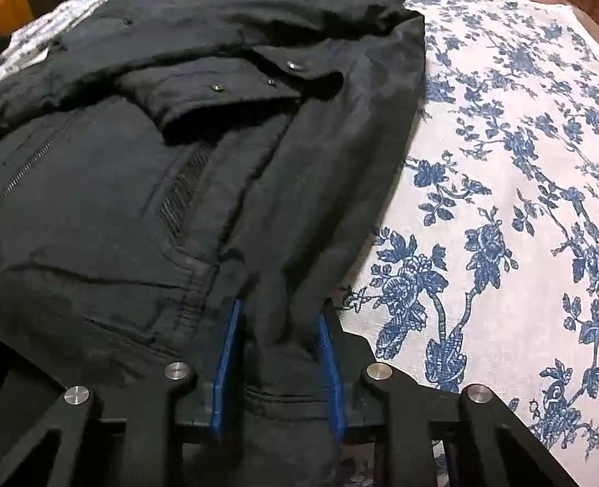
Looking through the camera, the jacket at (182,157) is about 18.2 cm away.
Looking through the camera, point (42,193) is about 16.4 cm away.
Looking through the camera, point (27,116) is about 20.8 cm away.
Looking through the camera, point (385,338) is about 13.8 cm away.
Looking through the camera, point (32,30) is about 38.7 cm away.
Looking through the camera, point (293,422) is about 11.0 cm away.
